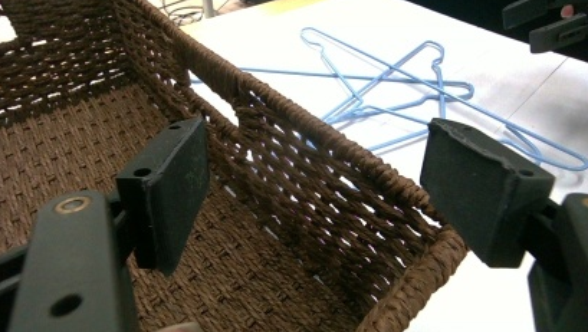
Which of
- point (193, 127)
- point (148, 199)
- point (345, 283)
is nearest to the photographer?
point (148, 199)

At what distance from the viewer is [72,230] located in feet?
0.20

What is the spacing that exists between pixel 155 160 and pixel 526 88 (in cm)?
50.1

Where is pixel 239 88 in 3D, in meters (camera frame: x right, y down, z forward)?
(-0.034, -0.048, 0.194)

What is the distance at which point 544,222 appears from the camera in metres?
0.07

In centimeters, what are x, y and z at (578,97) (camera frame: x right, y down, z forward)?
(38.0, -9.2, 41.1)

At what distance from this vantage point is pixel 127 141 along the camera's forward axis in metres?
0.30

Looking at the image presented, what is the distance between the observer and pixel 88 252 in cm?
5.7

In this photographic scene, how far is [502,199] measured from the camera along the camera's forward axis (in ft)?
0.24

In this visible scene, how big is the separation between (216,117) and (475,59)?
0.42 meters

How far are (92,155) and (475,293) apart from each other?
1.091 ft

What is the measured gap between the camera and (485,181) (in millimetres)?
78

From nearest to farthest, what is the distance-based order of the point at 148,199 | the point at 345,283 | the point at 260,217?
1. the point at 148,199
2. the point at 345,283
3. the point at 260,217

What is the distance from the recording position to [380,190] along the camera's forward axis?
140mm

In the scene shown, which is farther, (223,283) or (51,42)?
(51,42)

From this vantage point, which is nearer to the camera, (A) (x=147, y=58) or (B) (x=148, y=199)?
(B) (x=148, y=199)

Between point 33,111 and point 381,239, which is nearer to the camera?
point 381,239

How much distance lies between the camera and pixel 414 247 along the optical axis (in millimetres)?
135

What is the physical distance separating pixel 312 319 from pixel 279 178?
0.301ft

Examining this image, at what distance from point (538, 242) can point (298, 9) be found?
0.58m

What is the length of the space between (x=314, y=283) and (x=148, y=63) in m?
0.25

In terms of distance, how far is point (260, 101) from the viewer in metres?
0.18

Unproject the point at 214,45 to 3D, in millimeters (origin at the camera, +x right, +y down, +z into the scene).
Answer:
(-114, -174, 447)
